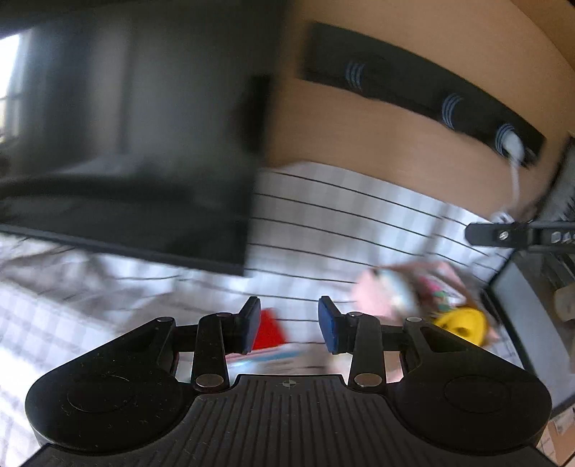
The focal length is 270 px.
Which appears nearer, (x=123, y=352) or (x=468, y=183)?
(x=123, y=352)

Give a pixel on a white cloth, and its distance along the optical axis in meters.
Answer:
(359,223), 0.425 meters

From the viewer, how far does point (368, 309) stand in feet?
1.298

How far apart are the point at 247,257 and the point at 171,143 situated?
0.479 ft

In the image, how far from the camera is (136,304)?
0.279 metres

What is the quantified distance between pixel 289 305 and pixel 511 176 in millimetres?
500

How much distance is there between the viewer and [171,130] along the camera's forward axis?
0.711 feet

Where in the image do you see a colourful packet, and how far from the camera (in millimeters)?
[437, 289], 378 millimeters

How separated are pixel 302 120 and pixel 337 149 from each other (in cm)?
6.8

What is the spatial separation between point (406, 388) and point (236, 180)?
230 mm

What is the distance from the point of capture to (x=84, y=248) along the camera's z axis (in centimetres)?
26.9

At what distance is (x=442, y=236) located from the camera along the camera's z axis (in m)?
0.470

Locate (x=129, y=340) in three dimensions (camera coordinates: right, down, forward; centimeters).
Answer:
(-5.4, 3.4, 7.3)

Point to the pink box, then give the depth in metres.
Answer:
[374,291], 0.386 metres

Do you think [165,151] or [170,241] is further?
[170,241]

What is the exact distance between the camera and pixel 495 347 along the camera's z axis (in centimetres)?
38.3

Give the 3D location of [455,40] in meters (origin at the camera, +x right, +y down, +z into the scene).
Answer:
(0.239, -0.290, 0.258)

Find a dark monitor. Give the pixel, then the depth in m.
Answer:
(126, 144), 0.216 m

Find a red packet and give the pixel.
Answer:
[268, 332]

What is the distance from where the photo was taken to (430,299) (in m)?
0.386

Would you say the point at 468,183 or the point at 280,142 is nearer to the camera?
the point at 280,142

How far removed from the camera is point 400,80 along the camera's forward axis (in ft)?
0.976
